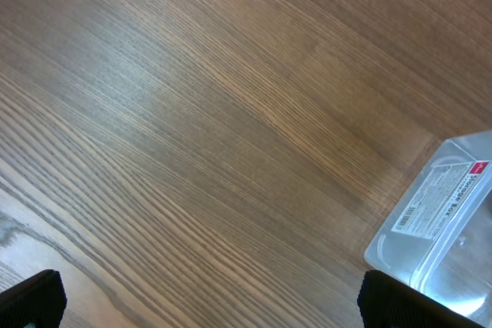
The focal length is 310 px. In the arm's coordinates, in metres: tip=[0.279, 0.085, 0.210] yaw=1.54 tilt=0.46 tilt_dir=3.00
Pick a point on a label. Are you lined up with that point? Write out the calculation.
Label: pixel (449, 183)
Going straight down, the gripper lands at: (199, 207)
Gap right in the picture ≈ 0.213 m
Gap up in the picture ≈ 0.029 m
Picture right, in the arm's axes = (cos(yaw), sin(yaw)) = (cos(1.54), sin(1.54)) = (0.031, 1.000)
Picture up, in the arm's axes = (-sin(yaw), cos(yaw)) = (-1.000, 0.031)
Move = gap right × picture right + gap up × picture up = 0.213 × (0.031, 1.000) + 0.029 × (-1.000, 0.031) = (-0.022, 0.214) m
Target = tip + move = (0.279, 0.085) + (-0.022, 0.214) = (0.257, 0.299) m
Length of the move = √((-0.022)² + 0.214²) = 0.215 m
Lined up (within 0.02 m)? 0.215 ≥ 0.02, so no
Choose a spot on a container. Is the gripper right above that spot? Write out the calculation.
Container: pixel (444, 246)
Going straight down, the gripper lands at: (199, 207)
Gap right in the picture ≈ 0.169 m
Gap up in the picture ≈ -0.015 m
Picture right, in the arm's axes = (cos(yaw), sin(yaw)) = (cos(1.54), sin(1.54)) = (0.031, 1.000)
Picture up, in the arm's axes = (-sin(yaw), cos(yaw)) = (-1.000, 0.031)
Move = gap right × picture right + gap up × picture up = 0.169 × (0.031, 1.000) + (-0.015) × (-1.000, 0.031) = (0.020, 0.169) m
Target = tip + move = (0.279, 0.085) + (0.020, 0.169) = (0.299, 0.254) m
Length of the move = √(0.020² + 0.169²) = 0.170 m
Lined up (within 0.02 m)? 0.170 ≥ 0.02, so no
